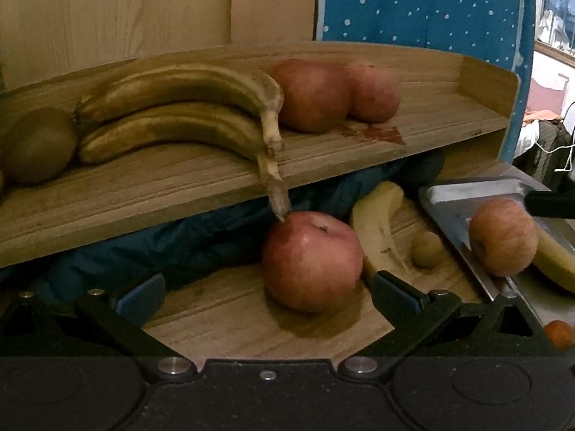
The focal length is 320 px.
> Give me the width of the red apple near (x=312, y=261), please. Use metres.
0.062 m
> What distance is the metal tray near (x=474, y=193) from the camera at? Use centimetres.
31.1 cm
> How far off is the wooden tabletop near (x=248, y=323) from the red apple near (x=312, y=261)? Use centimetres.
6.1 cm
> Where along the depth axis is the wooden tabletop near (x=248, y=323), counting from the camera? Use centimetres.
19.2 cm
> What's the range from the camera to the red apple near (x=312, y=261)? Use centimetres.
17.4 cm
